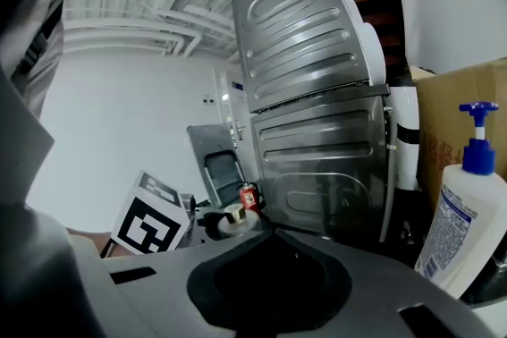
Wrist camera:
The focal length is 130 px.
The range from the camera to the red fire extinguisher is ninety-three centimetres.
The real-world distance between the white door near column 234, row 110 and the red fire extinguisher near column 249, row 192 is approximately one hundred sixty-two centimetres.
